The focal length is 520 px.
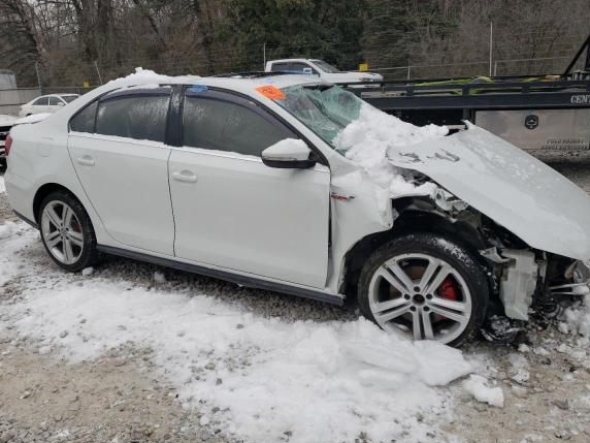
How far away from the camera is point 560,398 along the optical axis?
2.78 meters

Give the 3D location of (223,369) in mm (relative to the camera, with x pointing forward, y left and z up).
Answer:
(3103, 426, -876)

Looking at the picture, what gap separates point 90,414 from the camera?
2806 mm

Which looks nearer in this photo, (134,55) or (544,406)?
(544,406)

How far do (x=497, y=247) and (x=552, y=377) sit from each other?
788mm

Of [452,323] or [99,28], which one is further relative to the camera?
[99,28]

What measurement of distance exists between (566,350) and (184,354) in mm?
2352

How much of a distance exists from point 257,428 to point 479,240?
164 centimetres

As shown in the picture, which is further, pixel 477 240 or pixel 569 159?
pixel 569 159

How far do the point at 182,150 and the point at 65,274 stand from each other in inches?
68.9

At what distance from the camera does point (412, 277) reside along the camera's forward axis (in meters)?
3.22

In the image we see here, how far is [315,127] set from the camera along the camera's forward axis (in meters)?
3.49

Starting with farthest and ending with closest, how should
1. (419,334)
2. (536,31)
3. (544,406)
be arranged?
(536,31) → (419,334) → (544,406)

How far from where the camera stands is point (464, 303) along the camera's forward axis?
3.07 meters

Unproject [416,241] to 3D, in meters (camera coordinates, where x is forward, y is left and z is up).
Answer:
(3.10, -0.72, -0.12)

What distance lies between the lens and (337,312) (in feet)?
12.3

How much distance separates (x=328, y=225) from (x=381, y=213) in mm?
355

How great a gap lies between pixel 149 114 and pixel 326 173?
1600mm

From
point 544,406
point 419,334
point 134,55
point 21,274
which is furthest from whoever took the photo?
point 134,55

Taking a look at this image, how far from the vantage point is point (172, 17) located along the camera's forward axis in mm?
29287

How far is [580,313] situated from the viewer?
135 inches

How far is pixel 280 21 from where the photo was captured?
22217mm

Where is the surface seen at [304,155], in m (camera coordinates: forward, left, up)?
(3.21, -0.06, 0.41)
